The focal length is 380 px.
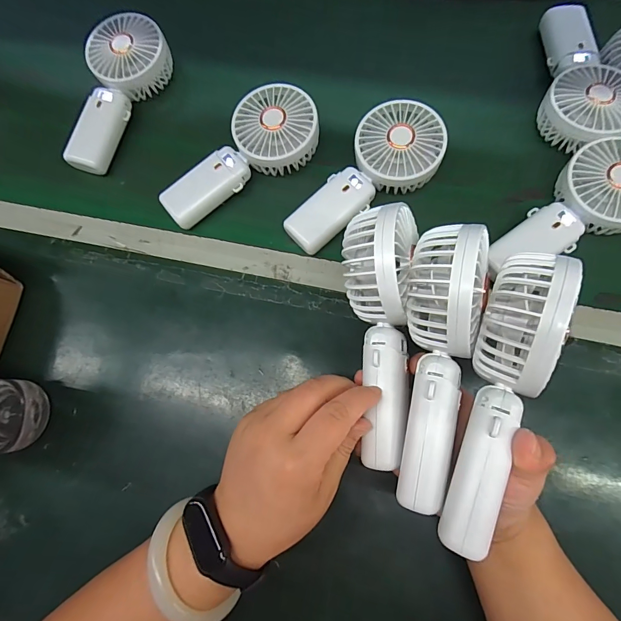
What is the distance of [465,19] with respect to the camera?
464 millimetres

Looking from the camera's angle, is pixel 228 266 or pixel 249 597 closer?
pixel 249 597

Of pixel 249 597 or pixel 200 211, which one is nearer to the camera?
pixel 249 597

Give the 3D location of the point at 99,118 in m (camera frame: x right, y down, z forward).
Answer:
(-0.230, -0.209, 0.410)

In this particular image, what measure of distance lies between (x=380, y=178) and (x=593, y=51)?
269 mm

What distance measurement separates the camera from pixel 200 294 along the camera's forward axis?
1.221 ft

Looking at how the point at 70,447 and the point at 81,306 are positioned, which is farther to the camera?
the point at 81,306

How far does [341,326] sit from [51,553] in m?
0.32

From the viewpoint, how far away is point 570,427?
1.063 ft

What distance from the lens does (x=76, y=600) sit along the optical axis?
25.9 centimetres

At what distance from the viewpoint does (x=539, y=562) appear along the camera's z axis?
0.25 meters

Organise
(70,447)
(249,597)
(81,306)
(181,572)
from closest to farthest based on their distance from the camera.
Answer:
(181,572), (249,597), (70,447), (81,306)

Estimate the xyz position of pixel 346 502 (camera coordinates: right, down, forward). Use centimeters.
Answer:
(3.0, 16.2, 31.7)

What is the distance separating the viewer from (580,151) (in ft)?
1.18

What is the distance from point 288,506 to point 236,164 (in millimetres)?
321

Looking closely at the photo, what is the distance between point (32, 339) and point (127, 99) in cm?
28.1

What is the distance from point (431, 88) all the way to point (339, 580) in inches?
20.52

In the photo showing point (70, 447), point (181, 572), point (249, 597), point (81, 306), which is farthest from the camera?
point (81, 306)

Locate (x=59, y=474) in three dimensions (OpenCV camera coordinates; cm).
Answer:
(-22.6, 14.8, 33.8)

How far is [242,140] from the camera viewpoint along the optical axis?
384 millimetres

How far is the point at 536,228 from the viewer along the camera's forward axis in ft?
1.16

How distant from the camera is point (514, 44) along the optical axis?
440 mm
